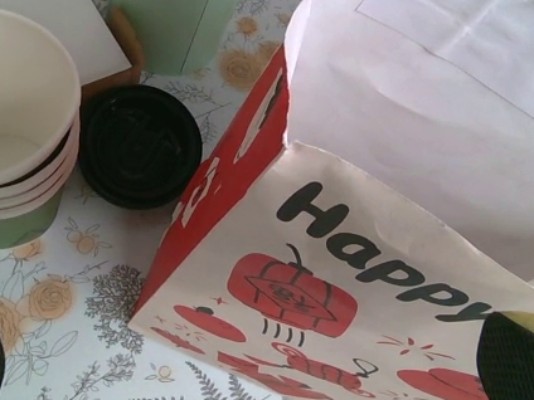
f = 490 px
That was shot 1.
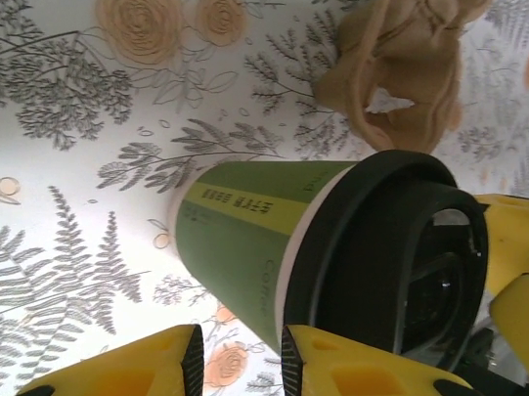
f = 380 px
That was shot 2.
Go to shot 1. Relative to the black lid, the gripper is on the right.
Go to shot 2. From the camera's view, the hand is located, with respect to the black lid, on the left.
